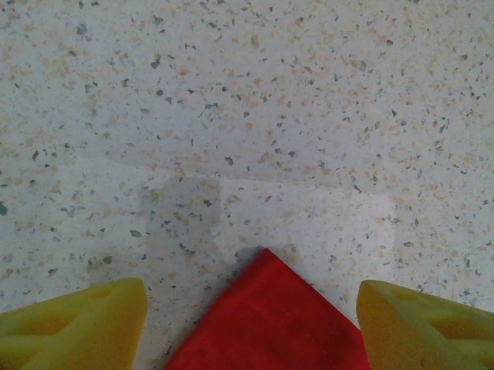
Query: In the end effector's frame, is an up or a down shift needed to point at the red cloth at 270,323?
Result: down
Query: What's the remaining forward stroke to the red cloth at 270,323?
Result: around 1.2 cm
